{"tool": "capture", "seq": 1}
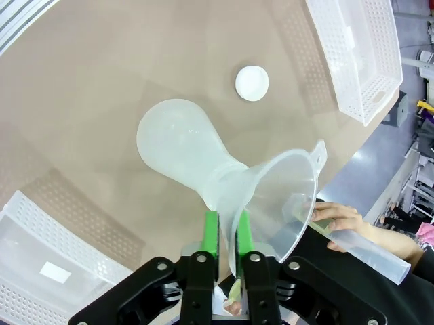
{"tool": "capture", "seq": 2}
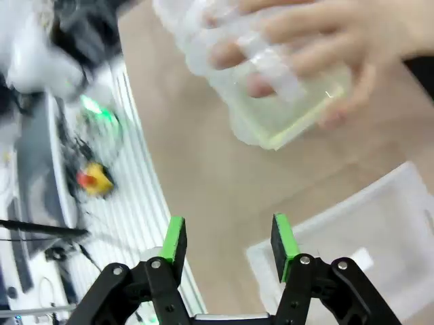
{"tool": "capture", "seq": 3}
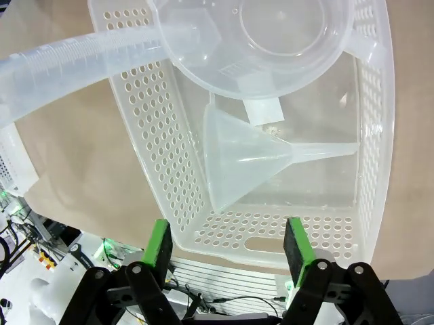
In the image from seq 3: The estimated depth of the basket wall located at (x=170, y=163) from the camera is 25.8 centimeters.
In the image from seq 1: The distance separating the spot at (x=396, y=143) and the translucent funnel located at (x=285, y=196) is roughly 365.4 centimeters.
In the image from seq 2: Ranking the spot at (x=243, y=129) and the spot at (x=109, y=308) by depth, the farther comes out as the spot at (x=243, y=129).
